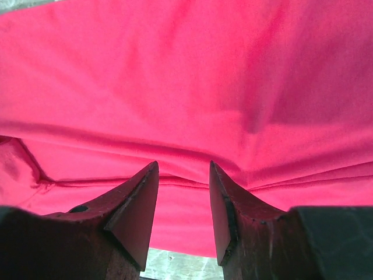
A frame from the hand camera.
For the fingertips to be even with the red cloth near <192, 76>, the arm must advance 0.058 m.
